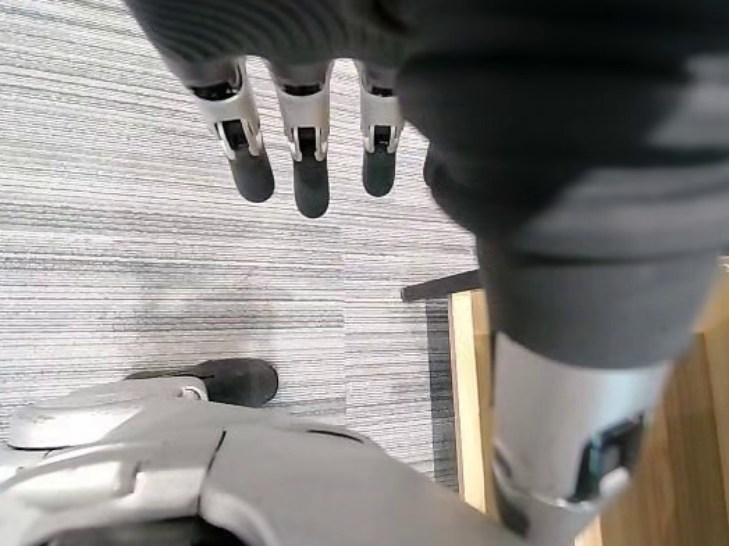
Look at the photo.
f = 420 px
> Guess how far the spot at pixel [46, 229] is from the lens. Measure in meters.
approximately 0.451 m
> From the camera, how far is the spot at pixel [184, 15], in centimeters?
approximately 7.1 cm
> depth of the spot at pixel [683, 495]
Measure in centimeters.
approximately 36.3 cm
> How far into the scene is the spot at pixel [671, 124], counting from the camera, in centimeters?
approximately 4.3 cm
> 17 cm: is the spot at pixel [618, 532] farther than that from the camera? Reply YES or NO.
YES
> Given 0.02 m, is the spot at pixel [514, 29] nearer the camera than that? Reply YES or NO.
NO
